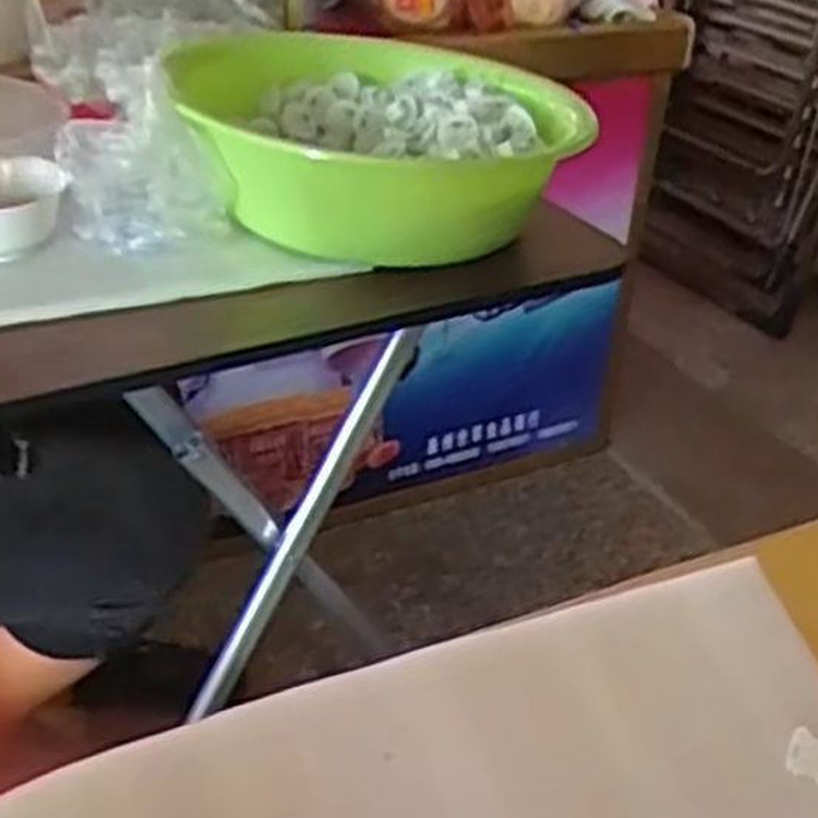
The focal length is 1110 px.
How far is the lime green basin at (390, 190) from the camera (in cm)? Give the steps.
Edges: (165, 81), (598, 136)
True span ≈ 35.0 cm
Apparent span = √((598 - 165)² + (136 - 81)²) = 436 px
Distance from the camera = focal length × true span / apparent span = 1110 × 35.0 / 436 = 89.1 cm
